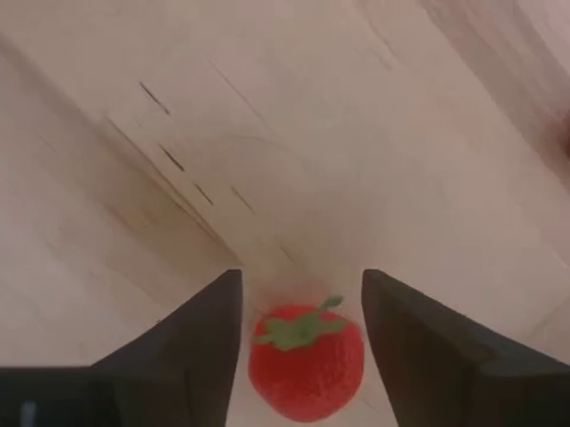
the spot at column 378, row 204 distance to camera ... 14.8 cm
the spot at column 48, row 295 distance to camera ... 13.4 cm
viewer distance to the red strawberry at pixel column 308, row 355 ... 11.2 cm
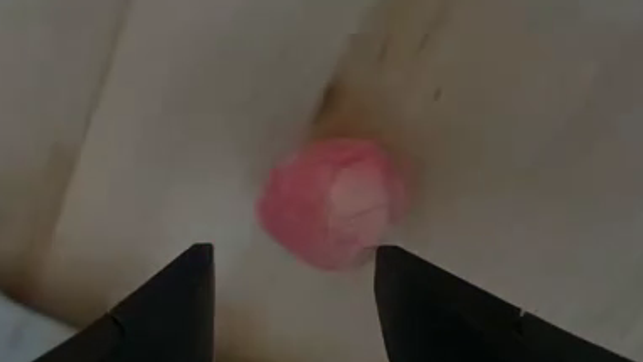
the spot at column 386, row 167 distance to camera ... 12.7 cm
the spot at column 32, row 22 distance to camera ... 12.0 cm
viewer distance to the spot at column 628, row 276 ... 14.1 cm
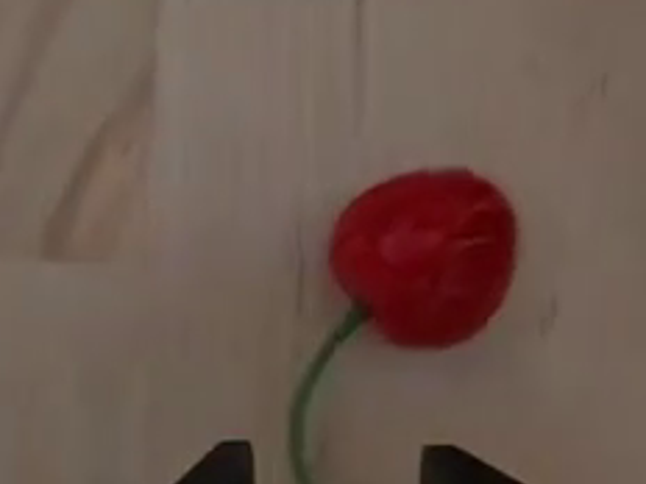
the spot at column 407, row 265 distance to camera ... 12.8 cm
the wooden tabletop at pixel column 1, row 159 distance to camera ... 13.2 cm
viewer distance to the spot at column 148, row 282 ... 13.5 cm
